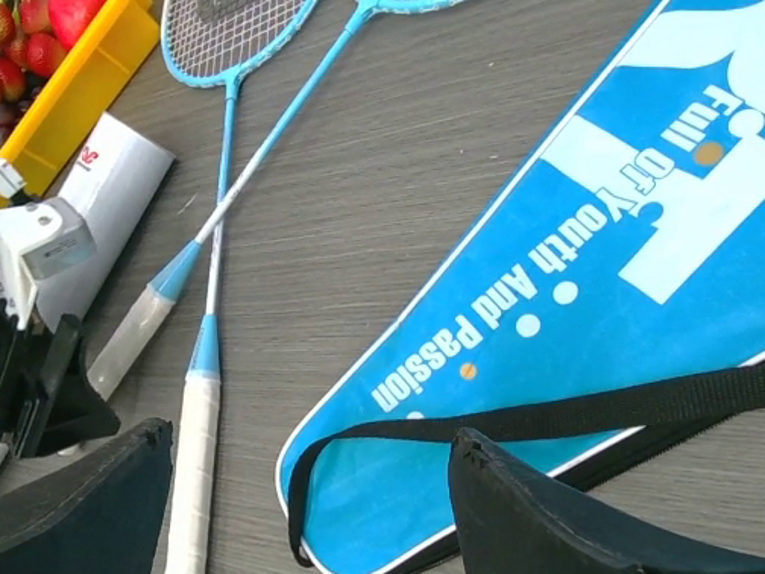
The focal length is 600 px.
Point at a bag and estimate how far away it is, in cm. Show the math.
Pixel: (635, 261)
Endpoints: (477, 221), (714, 422)
Size in pixels = √((714 - 477)² + (422 - 221)²) = 311 px
Actual size ≈ 15.0 cm
Distance = focal length × actual size / size in pixels = 600 × 15.0 / 311 = 28.9 cm
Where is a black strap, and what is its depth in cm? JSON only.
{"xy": [721, 394], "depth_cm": 24.7}
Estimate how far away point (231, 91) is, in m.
0.477
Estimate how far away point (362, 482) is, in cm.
32.5
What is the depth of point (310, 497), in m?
0.338
